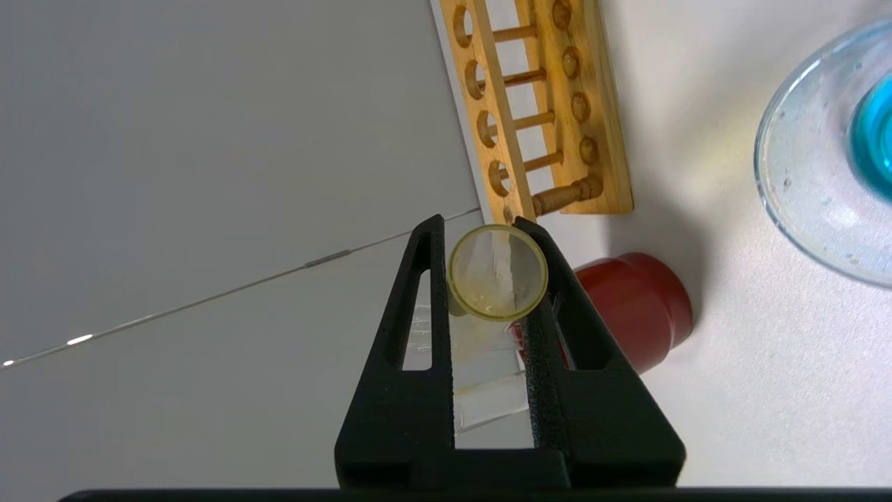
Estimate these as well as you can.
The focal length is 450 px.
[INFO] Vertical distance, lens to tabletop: 9.0 inches.
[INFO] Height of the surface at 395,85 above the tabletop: 2.2 inches.
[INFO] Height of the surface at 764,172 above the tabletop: 1.6 inches.
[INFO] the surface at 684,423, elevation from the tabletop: 0.0 inches.
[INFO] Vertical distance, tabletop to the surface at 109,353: 14.4 inches.
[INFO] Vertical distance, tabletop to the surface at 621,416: 7.3 inches.
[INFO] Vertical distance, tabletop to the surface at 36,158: 14.0 inches.
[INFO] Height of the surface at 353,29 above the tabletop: 3.2 inches.
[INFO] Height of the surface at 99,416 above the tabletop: 15.4 inches.
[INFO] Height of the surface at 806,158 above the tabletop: 0.7 inches.
